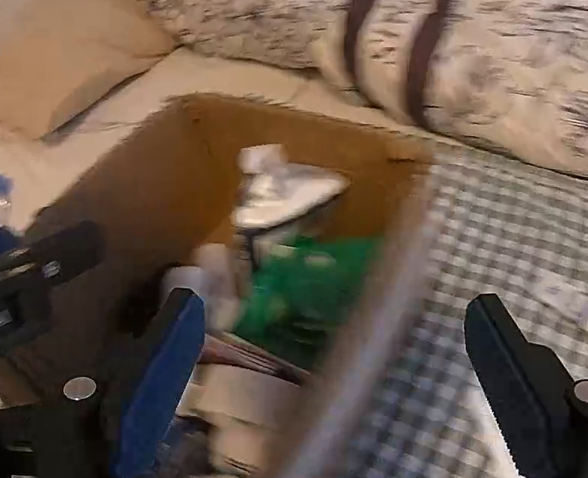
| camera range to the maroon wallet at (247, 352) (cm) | 26.8 |
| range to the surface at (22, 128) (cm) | 64.8 |
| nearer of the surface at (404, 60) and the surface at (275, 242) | surface at (275, 242) |
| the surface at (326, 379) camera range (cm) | 19.8 |
